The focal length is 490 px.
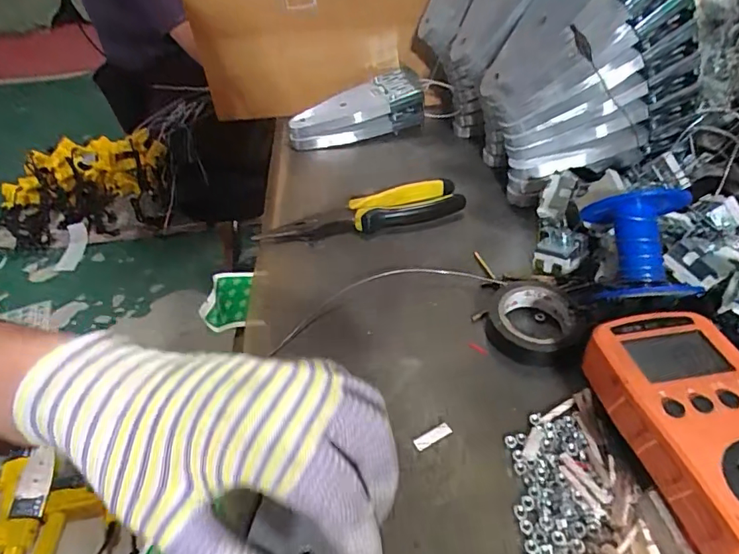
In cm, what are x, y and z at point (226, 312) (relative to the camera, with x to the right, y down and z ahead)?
(-11.3, 2.8, 38.9)

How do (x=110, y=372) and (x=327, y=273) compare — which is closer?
(x=110, y=372)

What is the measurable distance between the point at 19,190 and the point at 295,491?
200.3cm

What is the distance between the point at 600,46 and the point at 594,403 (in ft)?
0.900

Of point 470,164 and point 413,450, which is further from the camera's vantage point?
point 470,164

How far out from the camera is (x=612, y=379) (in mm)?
246

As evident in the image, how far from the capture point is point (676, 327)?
10.25 inches

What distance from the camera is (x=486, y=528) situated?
25.3 centimetres

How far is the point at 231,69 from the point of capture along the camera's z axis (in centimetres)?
64.7

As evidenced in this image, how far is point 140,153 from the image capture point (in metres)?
1.810

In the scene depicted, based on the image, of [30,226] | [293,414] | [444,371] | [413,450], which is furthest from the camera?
[30,226]

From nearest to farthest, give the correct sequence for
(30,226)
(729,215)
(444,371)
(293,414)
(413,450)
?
(293,414)
(413,450)
(444,371)
(729,215)
(30,226)

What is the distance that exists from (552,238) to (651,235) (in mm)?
87

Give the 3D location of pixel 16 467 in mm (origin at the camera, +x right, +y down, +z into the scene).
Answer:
(-751, 406, 1047)

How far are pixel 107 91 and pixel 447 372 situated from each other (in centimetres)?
100.0

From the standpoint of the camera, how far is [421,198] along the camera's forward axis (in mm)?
476

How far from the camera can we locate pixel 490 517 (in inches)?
10.15

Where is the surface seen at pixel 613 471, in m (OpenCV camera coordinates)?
(0.130, 0.104, 0.260)

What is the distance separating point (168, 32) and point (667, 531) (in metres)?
0.945

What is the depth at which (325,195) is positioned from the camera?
0.636m

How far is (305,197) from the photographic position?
0.655m

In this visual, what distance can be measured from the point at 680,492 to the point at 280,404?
0.175 m
